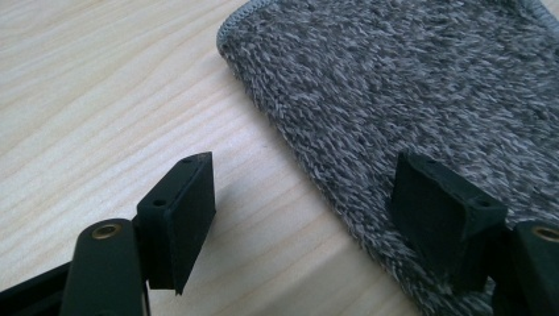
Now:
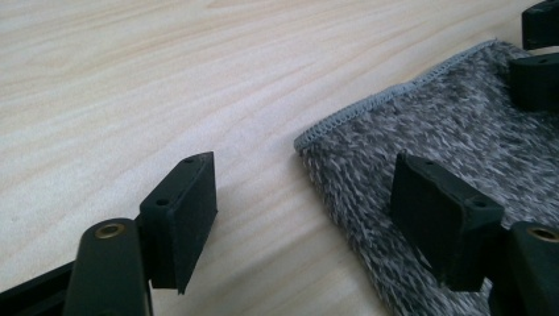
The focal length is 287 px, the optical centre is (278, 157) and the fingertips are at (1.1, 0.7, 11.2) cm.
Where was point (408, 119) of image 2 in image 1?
[323, 14]
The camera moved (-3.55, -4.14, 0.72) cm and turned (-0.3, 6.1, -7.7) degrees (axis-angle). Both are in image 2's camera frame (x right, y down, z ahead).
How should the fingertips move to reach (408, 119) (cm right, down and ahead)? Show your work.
In image 1: (323, 14)
Lens distortion: small
Without the rotation = (323, 14) rotated by (0.3, -6.1, 7.7) degrees = (311, 19)
Parallax in y = 19 − 119 = -100 px
Pixels from centre = 19 − 157 = -138 px
Depth = (focal length × move down − pixels from centre × move ahead) / parallax = (287 × (-4.14) − (-138) × 0.72) / (-100) = (-1188.18 − (-99.36)) / (-100) = -1088.82 / (-100) = 10.9 cm
Right of the camera = (x − centre x) × depth / focal length = (408 − 278) × 10.9 / 287 = 4.9 cm
Down from the camera = (y − centre y) × depth / focal length = (119 − 157) × 10.9 / 287 = -1.4 cm
From the fingertips = (right, down, depth) − fingertips = (4.9, -1.4, 10.9) − (1.1, 0.7, 11.2) = (3.8, -2.1, -0.3) cm
Is that point where the fingertips would close? no
